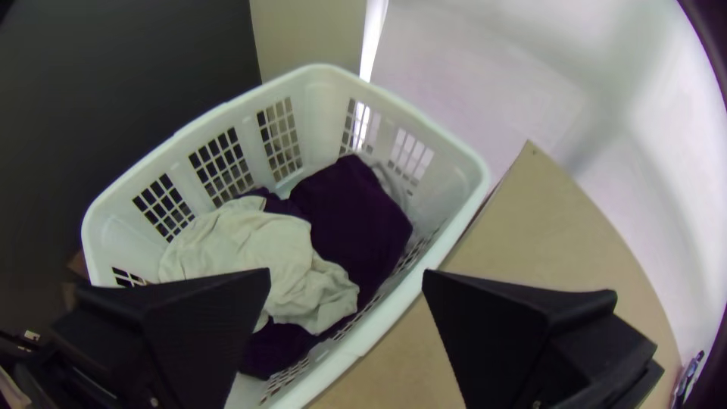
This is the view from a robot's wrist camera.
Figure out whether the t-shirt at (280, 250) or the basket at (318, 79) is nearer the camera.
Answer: the t-shirt
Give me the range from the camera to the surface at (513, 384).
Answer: 0.046 m
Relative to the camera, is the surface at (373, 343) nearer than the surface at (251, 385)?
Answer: yes
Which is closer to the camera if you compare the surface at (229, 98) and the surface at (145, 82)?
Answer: the surface at (145, 82)
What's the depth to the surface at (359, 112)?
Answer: 0.483 m
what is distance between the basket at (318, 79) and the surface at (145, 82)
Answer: 0.658 m
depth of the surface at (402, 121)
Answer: 0.427 m
